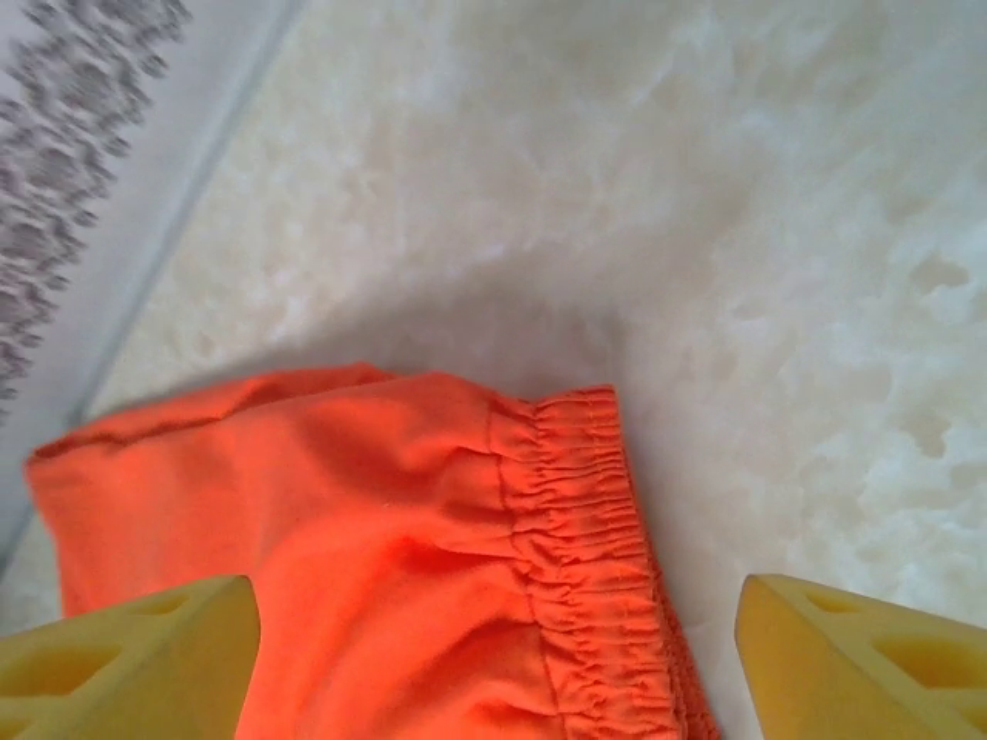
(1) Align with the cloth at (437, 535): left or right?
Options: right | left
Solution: left
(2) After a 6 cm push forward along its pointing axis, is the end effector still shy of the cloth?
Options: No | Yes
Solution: Yes
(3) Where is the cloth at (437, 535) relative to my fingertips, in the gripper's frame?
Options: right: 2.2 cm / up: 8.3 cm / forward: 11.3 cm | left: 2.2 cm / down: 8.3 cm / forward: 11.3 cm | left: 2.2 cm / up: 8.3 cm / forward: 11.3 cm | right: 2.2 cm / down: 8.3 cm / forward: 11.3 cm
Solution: left: 2.2 cm / down: 8.3 cm / forward: 11.3 cm
